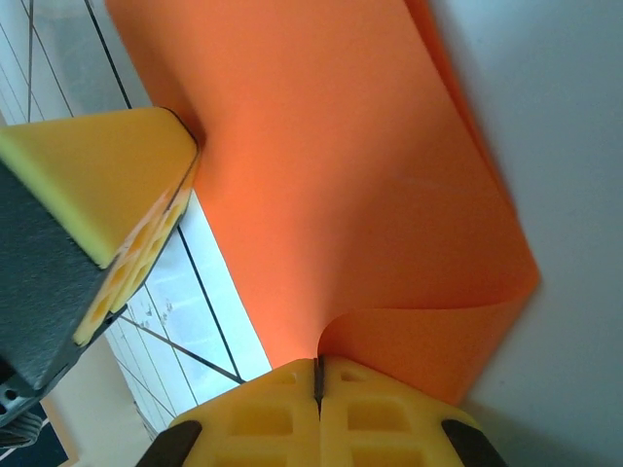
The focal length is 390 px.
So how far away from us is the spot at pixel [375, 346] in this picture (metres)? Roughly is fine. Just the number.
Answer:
0.08
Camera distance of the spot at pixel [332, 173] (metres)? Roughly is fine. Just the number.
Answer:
0.08
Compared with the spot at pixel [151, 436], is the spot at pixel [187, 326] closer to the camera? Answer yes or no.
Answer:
Yes
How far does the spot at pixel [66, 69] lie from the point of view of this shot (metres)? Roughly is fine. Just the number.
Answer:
0.19
